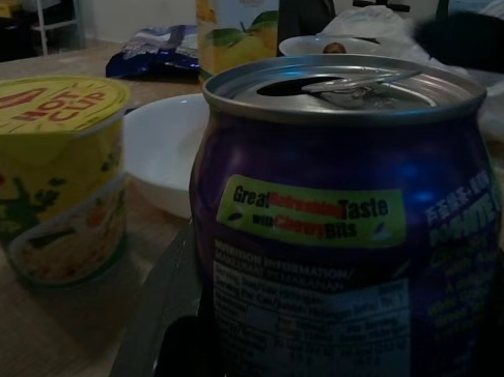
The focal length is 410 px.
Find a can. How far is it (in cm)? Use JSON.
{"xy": [44, 162], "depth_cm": 20.1}
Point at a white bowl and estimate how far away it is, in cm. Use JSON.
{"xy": [152, 122], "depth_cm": 35.1}
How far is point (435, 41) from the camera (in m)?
0.216
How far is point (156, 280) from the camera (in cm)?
6.9
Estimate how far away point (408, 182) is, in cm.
5.8
